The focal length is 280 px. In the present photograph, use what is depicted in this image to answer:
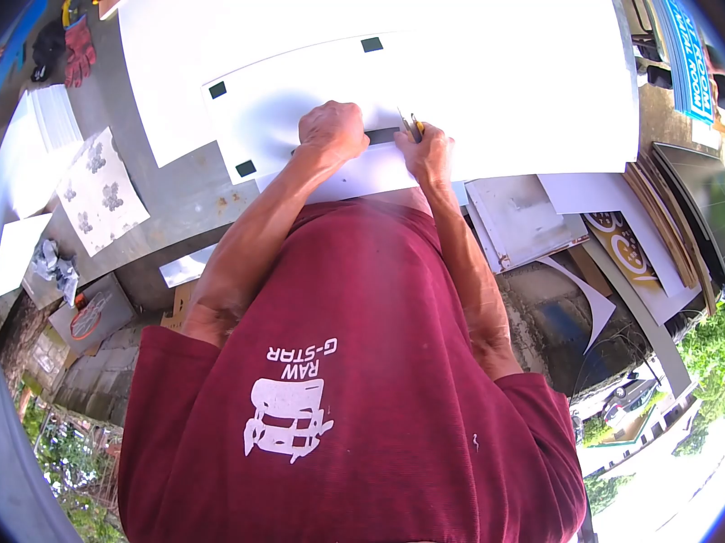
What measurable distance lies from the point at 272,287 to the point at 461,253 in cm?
24.6

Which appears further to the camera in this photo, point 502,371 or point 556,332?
point 556,332

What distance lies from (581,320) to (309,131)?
1129 millimetres

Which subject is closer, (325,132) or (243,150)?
(325,132)

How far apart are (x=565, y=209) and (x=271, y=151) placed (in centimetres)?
126.3

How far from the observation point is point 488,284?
359 mm

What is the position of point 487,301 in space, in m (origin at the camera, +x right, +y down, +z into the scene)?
(0.172, 0.040, 0.354)

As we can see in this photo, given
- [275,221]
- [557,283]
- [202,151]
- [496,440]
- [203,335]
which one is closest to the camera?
[496,440]

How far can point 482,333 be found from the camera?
0.36 meters

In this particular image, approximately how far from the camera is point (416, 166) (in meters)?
0.36

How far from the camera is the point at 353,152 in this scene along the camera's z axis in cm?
31.0

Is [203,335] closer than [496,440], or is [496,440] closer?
[496,440]

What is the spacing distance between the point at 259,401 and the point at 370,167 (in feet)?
1.31

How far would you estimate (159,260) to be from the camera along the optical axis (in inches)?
56.19

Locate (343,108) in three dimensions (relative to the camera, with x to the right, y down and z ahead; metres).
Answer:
(-0.022, -0.205, 0.305)

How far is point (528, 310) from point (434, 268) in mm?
867

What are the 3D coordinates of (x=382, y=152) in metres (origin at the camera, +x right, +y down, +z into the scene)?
(0.034, -0.198, 0.432)

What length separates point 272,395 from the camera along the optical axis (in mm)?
177

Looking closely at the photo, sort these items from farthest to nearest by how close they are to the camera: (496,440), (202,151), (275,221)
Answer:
(202,151), (275,221), (496,440)

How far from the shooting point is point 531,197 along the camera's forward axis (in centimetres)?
110.9

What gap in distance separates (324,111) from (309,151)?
70 millimetres

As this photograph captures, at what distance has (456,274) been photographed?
370 mm

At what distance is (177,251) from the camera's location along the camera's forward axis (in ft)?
4.68
